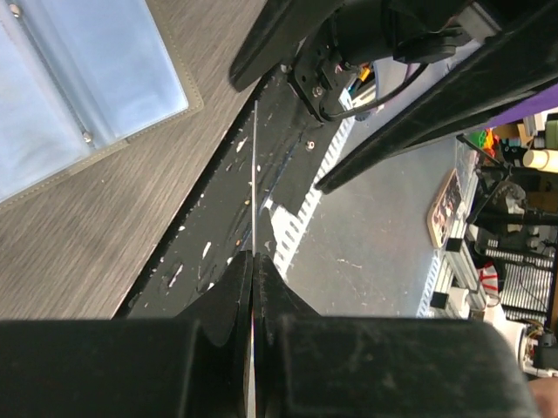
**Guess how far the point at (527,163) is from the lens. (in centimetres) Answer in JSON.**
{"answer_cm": 60.0}

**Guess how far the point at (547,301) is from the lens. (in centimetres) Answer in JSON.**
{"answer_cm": 283.2}

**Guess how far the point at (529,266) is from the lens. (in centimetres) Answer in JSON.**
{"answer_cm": 315.0}

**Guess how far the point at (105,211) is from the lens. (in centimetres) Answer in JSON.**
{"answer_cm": 23.5}

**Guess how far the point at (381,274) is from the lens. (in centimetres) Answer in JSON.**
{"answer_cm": 53.0}

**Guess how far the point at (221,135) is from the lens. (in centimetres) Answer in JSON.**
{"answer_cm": 30.5}

